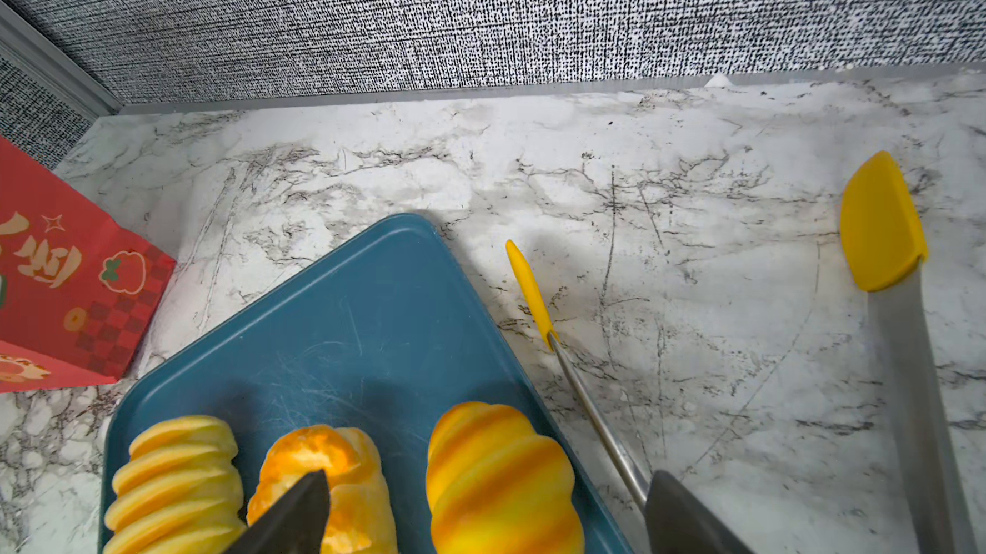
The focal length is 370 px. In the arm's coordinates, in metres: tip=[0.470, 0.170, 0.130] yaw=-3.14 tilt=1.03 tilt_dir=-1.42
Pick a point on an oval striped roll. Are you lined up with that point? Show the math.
Oval striped roll: pixel (503, 515)
Spot straight below the gripper: (525, 508)
Gap right in the image: about -0.009 m
Gap up in the image: about -0.002 m
Image right, in the arm's axes = (cos(yaw), sin(yaw)) = (cos(-3.14), sin(-3.14)) = (-1.000, -0.002)
Image up, in the arm's axes = (-sin(yaw), cos(yaw)) = (0.002, -1.000)
Move = gap right * image right + gap up * image up = -0.009 * (-1.000, -0.002) + (-0.002) * (0.002, -1.000) = (0.009, 0.002) m
Goal = tip + move = (0.470, 0.170) + (0.009, 0.002) = (0.479, 0.172) m
Distance to move = sqrt(0.009^2 + 0.002^2) = 0.009 m
Lined up (within 0.02 m)? 0.009 < 0.02, so yes
